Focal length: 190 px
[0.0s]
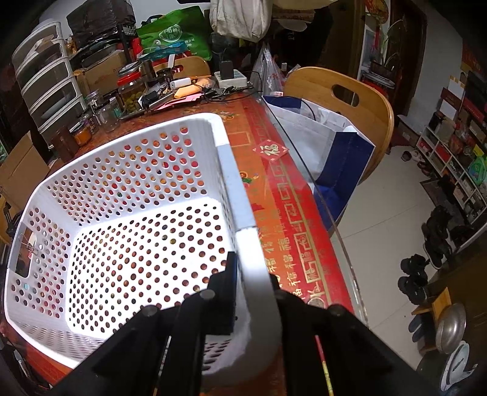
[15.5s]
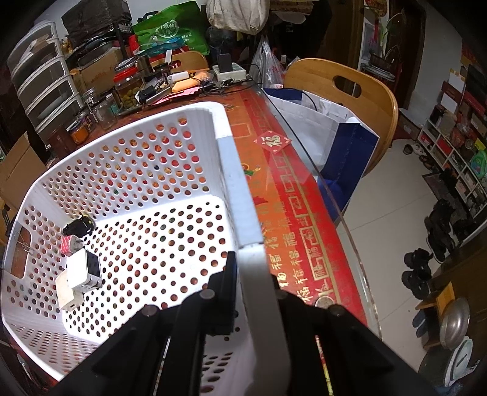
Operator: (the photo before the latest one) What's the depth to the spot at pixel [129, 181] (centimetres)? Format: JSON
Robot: {"value_cm": 19.6}
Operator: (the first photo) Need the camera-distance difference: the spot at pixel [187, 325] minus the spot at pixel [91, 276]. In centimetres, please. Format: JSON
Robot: {"value_cm": -12.0}
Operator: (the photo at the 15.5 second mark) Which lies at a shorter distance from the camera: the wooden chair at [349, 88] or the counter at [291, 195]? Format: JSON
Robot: {"value": "counter"}
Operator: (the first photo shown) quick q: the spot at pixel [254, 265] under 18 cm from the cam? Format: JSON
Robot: {"value": true}
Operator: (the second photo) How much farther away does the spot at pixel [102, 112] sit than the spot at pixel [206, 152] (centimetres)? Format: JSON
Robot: {"value_cm": 19.1}
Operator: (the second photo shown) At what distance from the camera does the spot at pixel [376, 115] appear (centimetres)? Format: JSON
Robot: {"value_cm": 30.8}
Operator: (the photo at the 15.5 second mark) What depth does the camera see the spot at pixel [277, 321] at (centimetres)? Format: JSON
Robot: {"value_cm": 6.7}
